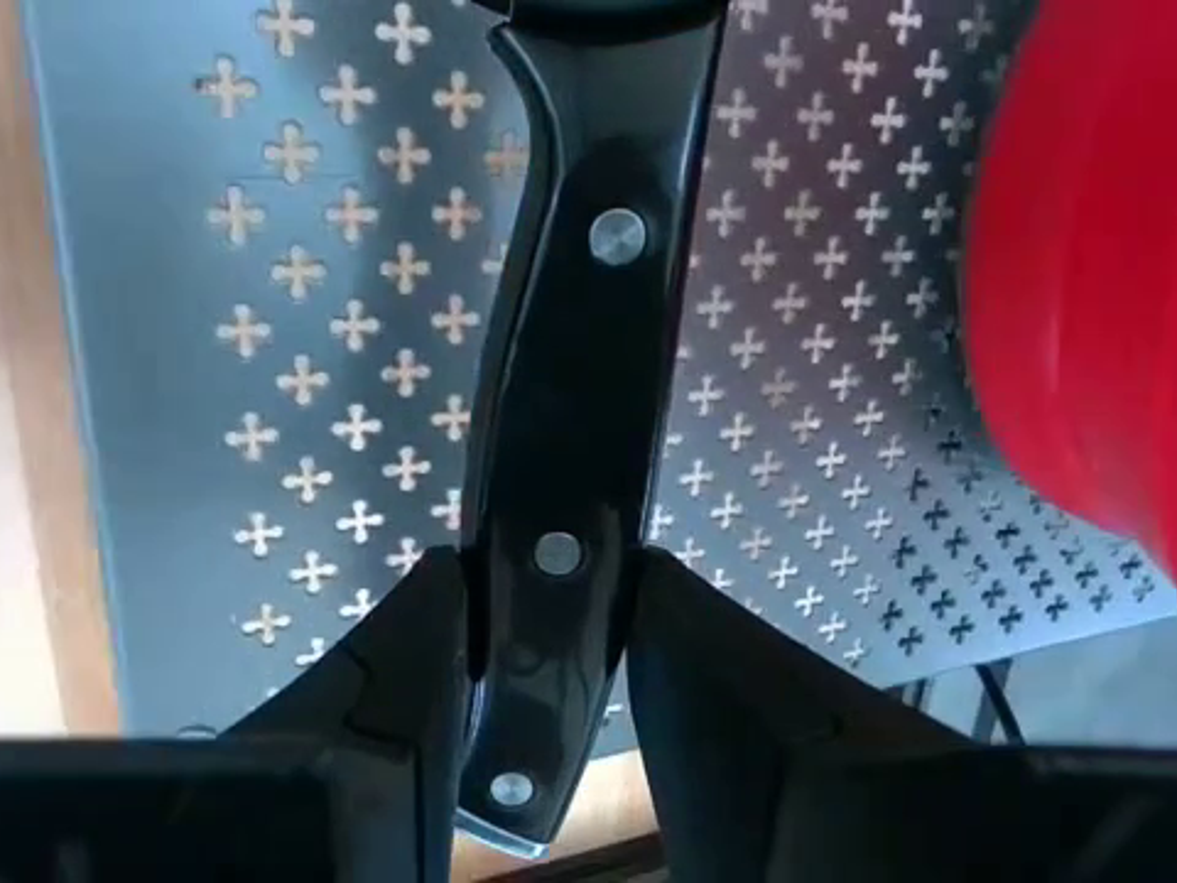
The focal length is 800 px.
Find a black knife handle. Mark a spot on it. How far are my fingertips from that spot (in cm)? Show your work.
Where the fingertips would meet: at (550, 583), depth: about 10.9 cm
Black knife handle: at (614, 84), depth: about 7.4 cm
Ahead = object depth - fingertip depth = 7.4 - 10.9 = -3.5 cm
Right of the fingertips: about 0.3 cm
Down from the fingertips: about -5.2 cm
Total distance = sqrt(ahead^2 + right^2 + down^2) = sqrt((-3.5)^2 + 0.3^2 + (-5.2)^2) = 6.3 cm
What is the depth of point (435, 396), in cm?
12.6
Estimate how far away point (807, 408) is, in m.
0.14
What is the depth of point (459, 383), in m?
0.13
